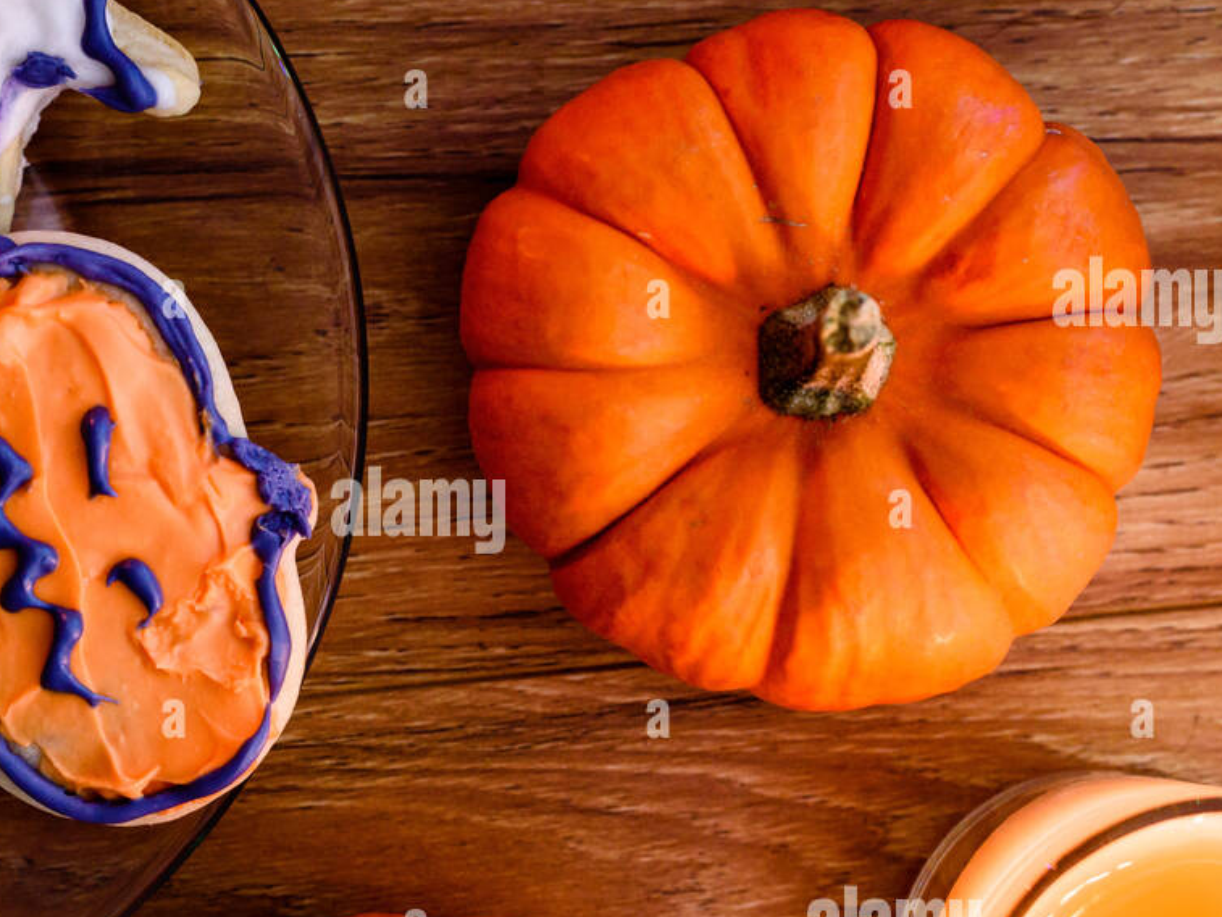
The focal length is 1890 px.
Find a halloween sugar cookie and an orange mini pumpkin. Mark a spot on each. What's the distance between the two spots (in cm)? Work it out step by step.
Halloween sugar cookie: pixel (73, 527), depth: about 21.8 cm
Orange mini pumpkin: pixel (809, 357), depth: about 21.7 cm
Offset in the image plane: about 8.7 cm
Depth offset = 21.8 - 21.7 = 0.1 cm
Straight-line distance = sqrt(offset in the image plane^2 + depth offset^2) = sqrt(8.7^2 + 0.1^2) = 8.7 cm
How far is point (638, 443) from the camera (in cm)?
22.5
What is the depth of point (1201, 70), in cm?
25.4
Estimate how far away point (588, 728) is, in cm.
25.1
